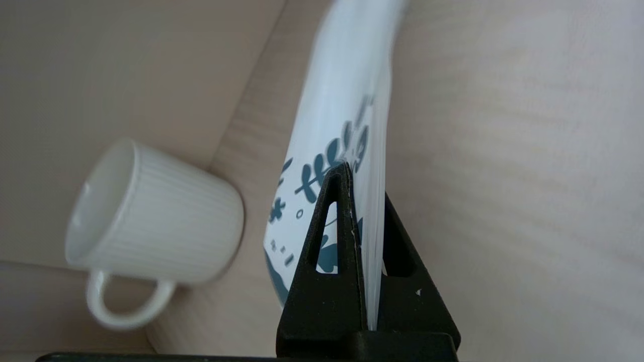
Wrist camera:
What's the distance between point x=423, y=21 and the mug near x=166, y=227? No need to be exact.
Roughly 228 mm.

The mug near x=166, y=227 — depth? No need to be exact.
Its depth is about 223 mm.

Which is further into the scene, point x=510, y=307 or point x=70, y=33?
The farther one is point x=70, y=33.

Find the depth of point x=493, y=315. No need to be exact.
It's roughly 144 mm from the lens.

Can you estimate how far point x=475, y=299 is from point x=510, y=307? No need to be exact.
Somewhere around 14 mm.

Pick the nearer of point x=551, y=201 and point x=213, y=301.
It's point x=551, y=201.

